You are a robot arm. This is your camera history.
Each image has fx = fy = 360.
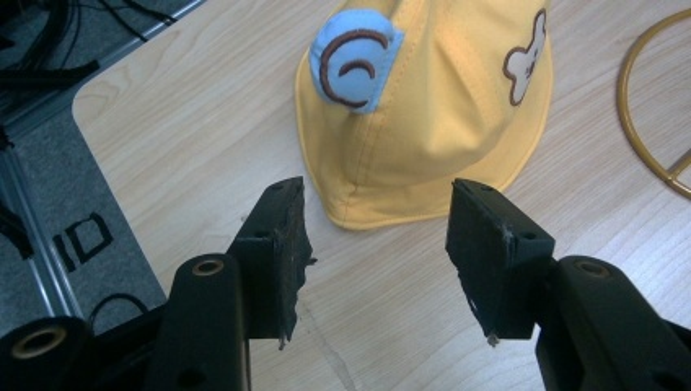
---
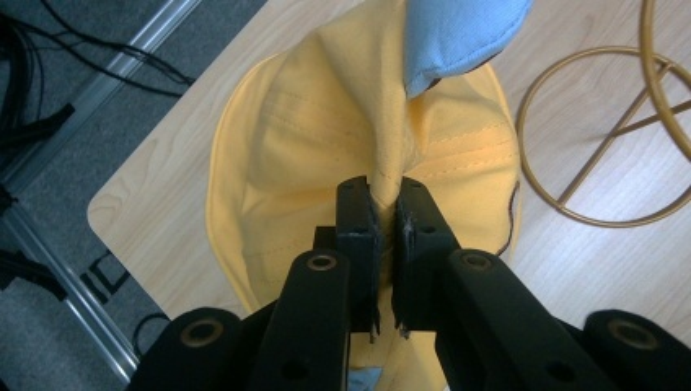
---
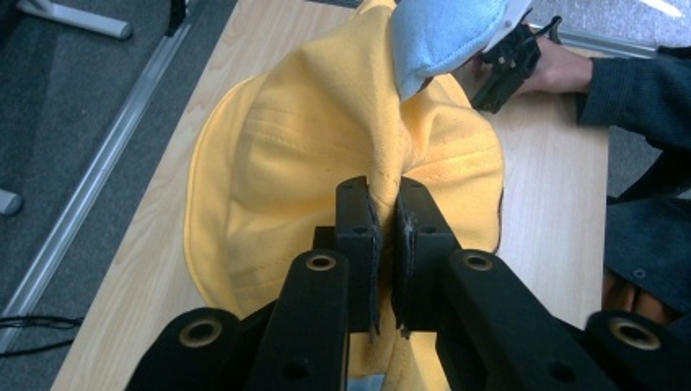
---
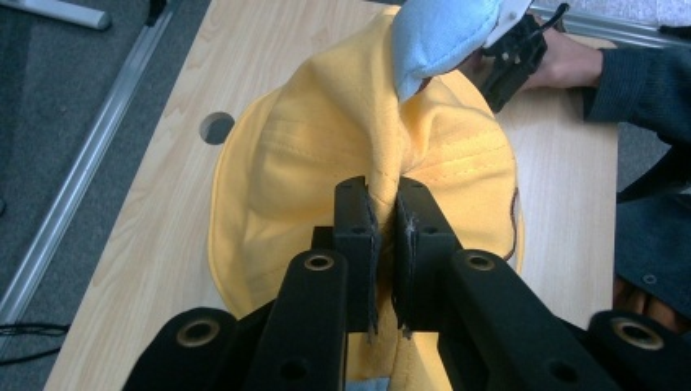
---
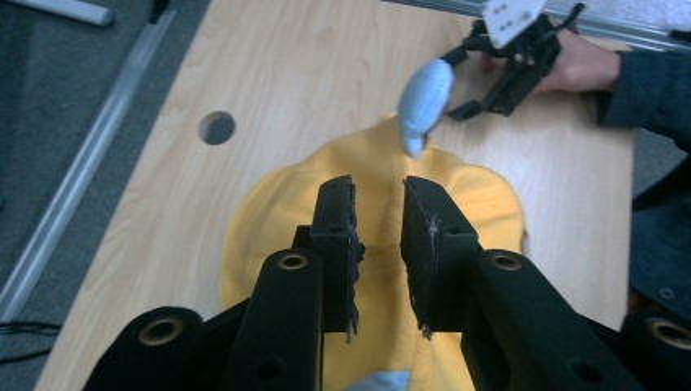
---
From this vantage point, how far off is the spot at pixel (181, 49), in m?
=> 1.254m.
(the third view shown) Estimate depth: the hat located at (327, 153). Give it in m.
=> 0.148m.
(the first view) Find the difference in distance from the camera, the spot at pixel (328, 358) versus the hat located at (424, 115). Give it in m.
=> 0.065m.
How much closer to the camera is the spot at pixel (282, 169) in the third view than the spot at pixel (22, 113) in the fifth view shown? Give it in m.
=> 1.049m.
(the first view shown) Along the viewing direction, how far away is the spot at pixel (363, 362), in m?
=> 0.240m.
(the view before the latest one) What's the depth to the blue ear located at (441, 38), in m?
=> 0.093m.
